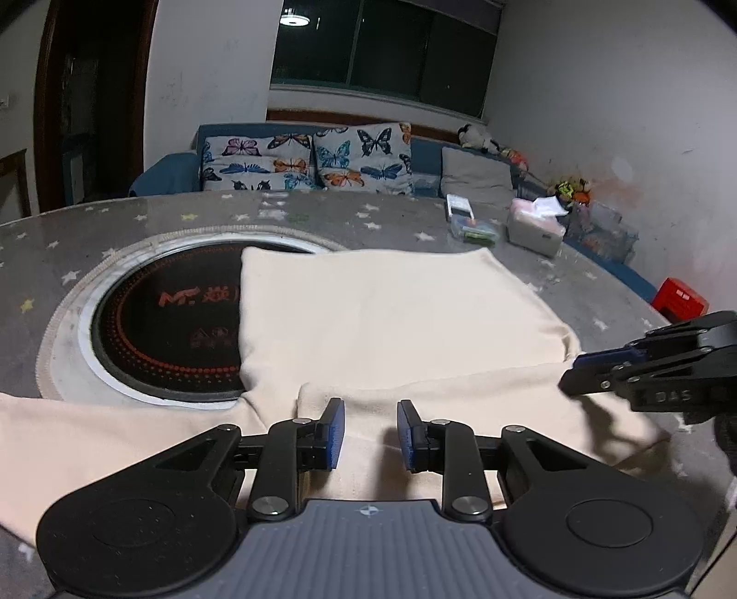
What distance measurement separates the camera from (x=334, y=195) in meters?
0.562

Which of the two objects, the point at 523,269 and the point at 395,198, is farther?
the point at 395,198

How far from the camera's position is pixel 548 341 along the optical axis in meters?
0.269

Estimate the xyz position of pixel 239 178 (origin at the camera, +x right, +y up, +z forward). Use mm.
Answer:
(-662, 733, 1526)

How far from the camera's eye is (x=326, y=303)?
272 millimetres

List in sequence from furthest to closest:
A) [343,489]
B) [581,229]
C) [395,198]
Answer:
[581,229], [395,198], [343,489]

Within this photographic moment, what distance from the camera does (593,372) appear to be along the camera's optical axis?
0.191 m

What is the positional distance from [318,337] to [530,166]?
2900mm

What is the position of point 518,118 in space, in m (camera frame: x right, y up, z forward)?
(1.299, 1.804, 2.401)

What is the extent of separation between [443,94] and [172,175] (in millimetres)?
2587

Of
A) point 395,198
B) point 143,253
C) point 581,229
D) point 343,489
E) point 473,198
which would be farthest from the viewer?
point 473,198

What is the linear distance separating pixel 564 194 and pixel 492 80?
5.190ft

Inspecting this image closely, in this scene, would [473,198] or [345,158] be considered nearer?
[345,158]

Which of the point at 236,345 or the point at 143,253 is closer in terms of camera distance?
the point at 236,345

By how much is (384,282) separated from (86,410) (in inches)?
10.25

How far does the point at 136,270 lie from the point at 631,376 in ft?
1.367

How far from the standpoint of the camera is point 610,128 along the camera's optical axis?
5.347 feet

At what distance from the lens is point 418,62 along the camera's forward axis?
7.786 feet

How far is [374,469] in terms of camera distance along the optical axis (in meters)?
0.144

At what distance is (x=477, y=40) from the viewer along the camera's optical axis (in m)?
2.313

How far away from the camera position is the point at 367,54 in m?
2.214

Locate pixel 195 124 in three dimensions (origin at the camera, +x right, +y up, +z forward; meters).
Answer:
(-1.047, 1.192, 1.596)

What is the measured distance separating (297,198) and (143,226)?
0.246 metres
